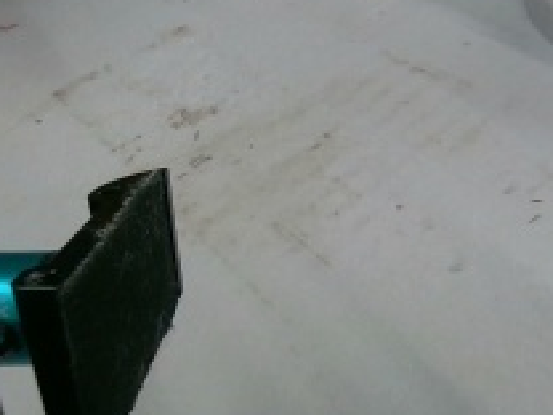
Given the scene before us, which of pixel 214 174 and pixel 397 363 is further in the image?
pixel 214 174

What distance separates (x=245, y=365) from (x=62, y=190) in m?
0.116

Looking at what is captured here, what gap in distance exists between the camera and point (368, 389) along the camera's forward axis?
15.3 cm

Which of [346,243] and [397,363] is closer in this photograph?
[397,363]

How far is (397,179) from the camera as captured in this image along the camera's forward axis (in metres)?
0.204

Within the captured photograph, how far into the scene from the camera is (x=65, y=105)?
28.0cm

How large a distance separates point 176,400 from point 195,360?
1.3 cm

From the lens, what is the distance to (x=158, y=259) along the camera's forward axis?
10.3 cm

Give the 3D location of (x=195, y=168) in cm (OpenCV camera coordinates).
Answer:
(-3.1, -1.5, 23.1)

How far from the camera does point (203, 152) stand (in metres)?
0.236

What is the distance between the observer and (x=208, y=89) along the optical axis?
0.267m

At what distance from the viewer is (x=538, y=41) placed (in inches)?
9.67

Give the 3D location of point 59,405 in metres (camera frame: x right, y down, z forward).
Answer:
(-0.027, 0.025, 0.074)

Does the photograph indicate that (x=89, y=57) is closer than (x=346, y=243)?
No

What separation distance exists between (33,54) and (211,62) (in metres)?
0.105

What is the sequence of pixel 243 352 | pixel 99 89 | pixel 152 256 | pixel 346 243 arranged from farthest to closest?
pixel 99 89 → pixel 346 243 → pixel 243 352 → pixel 152 256

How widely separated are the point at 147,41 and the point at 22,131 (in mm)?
79

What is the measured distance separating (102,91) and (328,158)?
12.4 cm

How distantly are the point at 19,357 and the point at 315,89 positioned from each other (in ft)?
0.634

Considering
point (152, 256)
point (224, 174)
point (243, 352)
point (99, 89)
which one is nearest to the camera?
point (152, 256)

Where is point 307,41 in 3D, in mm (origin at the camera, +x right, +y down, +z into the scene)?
(15, -79, 280)

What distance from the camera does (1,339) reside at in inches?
3.10

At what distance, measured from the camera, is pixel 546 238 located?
0.174 metres
